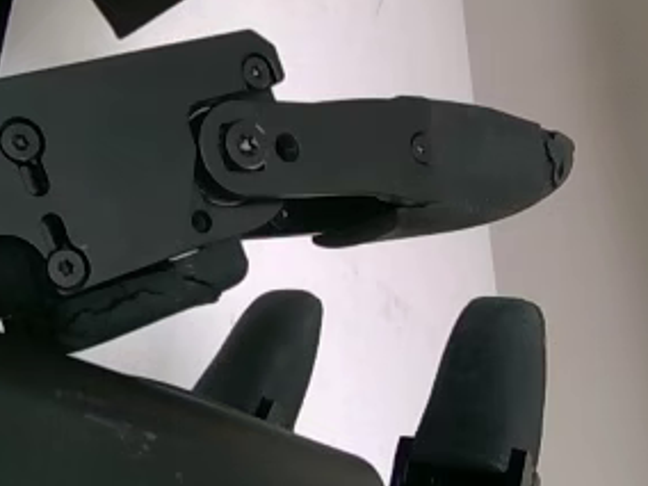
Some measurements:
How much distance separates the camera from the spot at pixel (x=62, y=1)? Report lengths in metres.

Depth: 0.28 m.

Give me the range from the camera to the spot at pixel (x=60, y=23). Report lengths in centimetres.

Maybe 28 cm.

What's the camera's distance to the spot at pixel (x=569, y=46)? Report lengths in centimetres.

76 cm from the camera.

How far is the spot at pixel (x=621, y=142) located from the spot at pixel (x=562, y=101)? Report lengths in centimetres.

Roughly 6 cm in a straight line.

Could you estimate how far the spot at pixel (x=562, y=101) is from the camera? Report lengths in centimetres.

74 cm from the camera.

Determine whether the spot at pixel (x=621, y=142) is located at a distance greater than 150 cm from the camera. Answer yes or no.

No

